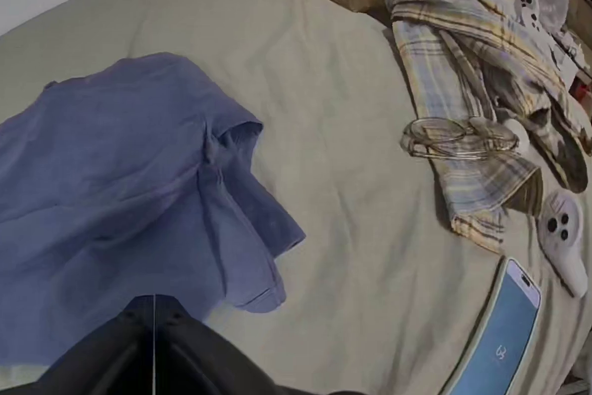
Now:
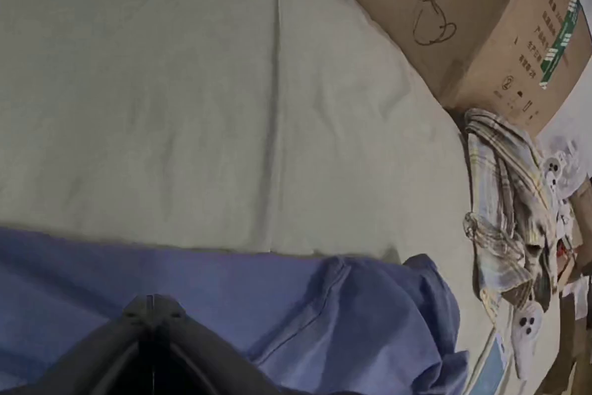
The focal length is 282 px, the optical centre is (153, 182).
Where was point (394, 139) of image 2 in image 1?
[263, 91]
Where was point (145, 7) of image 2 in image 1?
[24, 89]
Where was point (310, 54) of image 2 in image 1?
[162, 52]
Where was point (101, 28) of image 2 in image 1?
out of view
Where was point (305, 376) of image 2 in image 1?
hidden
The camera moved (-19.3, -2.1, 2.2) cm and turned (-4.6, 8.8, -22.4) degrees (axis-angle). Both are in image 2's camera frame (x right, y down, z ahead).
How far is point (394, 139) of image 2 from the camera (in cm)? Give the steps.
In image 1: (263, 91)
Lens distortion: too large to triangulate
Depth ≈ 26.6 cm
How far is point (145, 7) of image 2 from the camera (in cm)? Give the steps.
In image 1: (24, 89)
Lens distortion: too large to triangulate
Depth ≈ 37.9 cm
